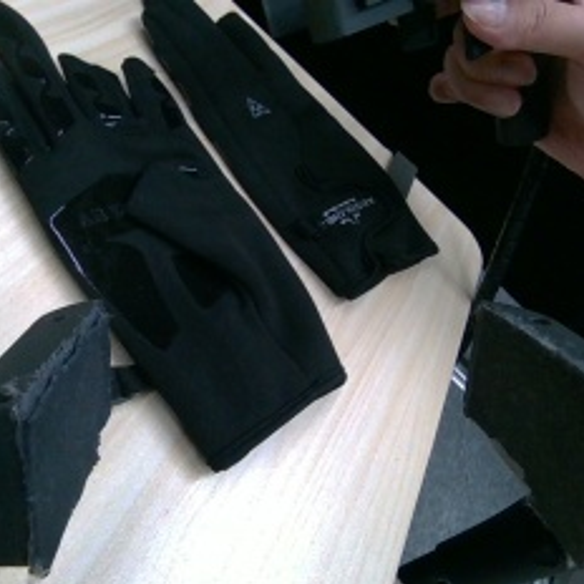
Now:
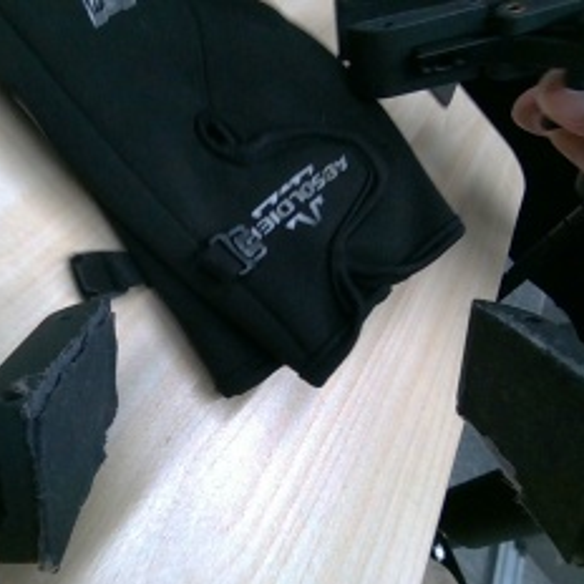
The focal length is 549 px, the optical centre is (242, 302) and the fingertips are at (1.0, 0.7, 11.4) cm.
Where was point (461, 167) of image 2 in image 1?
[434, 226]
